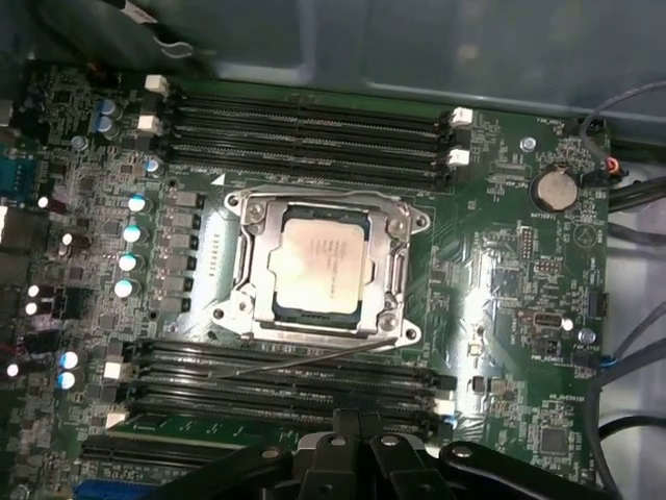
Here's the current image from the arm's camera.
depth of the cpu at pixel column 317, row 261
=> roughly 20.0cm
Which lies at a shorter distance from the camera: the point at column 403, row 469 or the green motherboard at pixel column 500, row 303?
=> the point at column 403, row 469
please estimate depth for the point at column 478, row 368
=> roughly 20.5cm
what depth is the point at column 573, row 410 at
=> roughly 20.4cm
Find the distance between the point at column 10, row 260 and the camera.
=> roughly 19.3cm
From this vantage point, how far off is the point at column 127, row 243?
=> roughly 20.7cm
